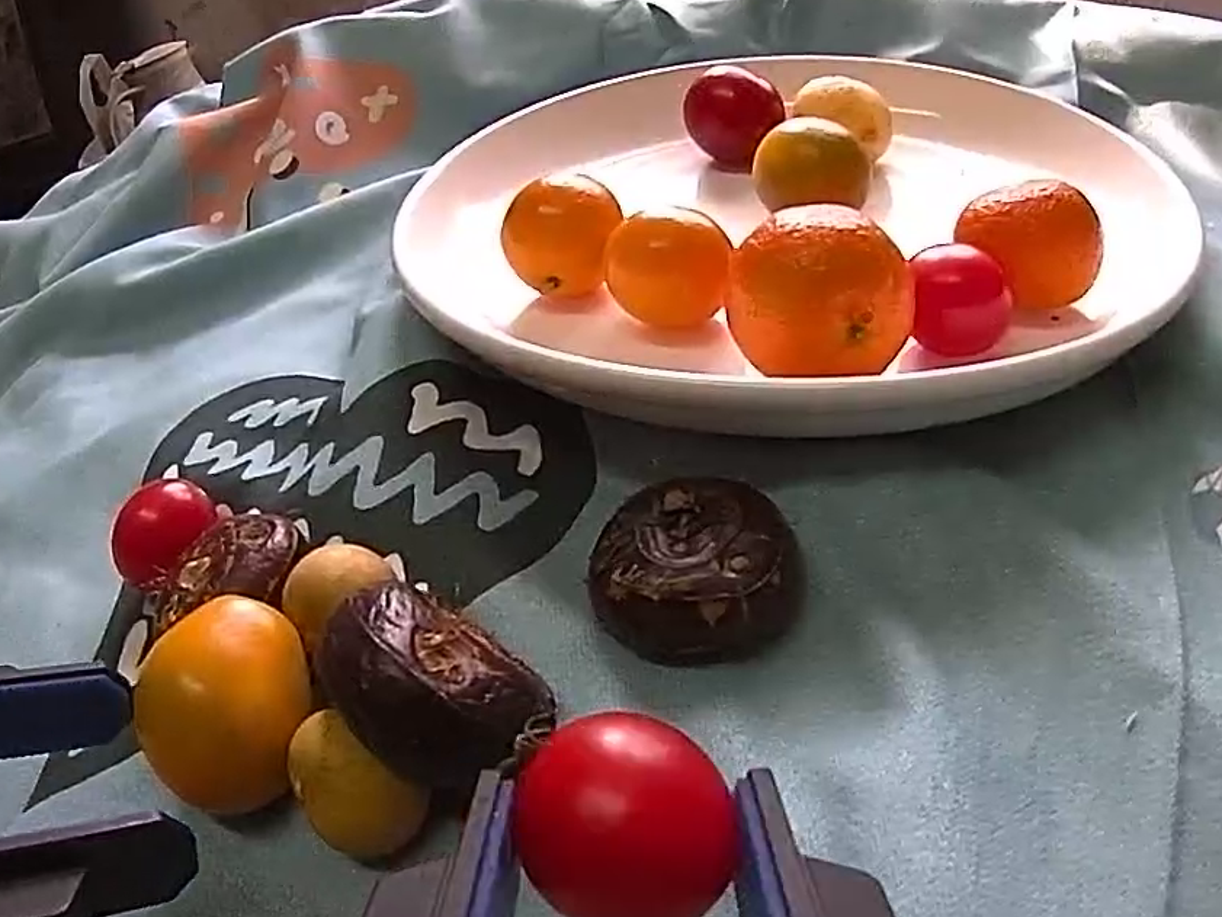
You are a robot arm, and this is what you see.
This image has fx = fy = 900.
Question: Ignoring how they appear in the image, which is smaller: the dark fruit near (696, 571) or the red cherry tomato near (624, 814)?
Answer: The red cherry tomato.

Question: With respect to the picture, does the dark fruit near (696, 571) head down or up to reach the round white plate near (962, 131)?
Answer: Up.

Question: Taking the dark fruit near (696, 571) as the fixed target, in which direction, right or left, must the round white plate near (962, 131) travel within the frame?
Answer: Left.

